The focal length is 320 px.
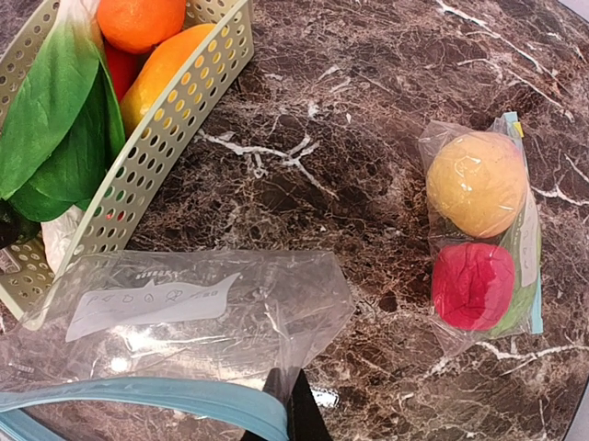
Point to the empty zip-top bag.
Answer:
(202, 311)

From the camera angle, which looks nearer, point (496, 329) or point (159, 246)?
point (496, 329)

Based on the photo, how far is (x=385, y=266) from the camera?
0.781ft

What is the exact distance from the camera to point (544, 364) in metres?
0.22

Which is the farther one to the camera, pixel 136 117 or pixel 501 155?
pixel 136 117

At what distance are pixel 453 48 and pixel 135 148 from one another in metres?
0.30

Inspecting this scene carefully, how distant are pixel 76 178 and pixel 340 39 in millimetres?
250

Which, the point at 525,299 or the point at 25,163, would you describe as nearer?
the point at 25,163

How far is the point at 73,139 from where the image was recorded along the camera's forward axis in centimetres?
16.0

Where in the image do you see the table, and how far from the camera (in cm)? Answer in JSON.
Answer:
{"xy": [368, 119], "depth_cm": 25.0}

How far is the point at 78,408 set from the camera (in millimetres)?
233

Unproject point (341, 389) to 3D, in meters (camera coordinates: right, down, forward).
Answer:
(0.046, 0.137, 0.229)

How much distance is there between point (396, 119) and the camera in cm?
24.9

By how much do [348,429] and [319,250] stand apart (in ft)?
0.52

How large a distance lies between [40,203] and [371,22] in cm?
32.6

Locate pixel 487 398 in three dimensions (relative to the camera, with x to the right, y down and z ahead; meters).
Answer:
(0.189, 0.166, 0.222)

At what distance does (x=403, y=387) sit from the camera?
227mm

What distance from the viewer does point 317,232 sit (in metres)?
0.24

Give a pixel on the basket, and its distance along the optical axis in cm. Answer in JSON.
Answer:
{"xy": [156, 147], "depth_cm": 20.1}

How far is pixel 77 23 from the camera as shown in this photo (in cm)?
17.3
